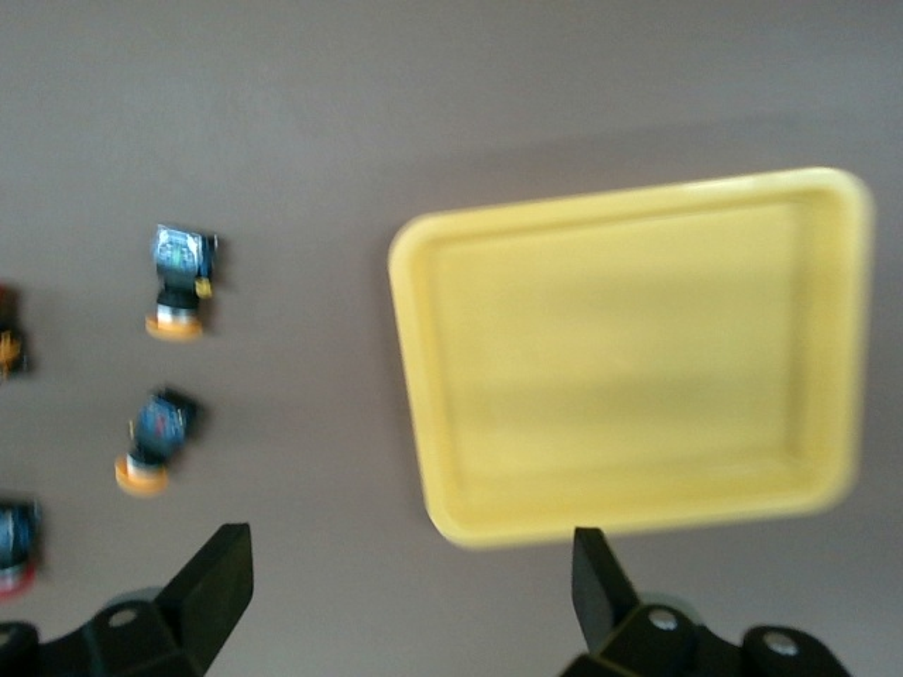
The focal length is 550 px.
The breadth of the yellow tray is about 36.0 cm.
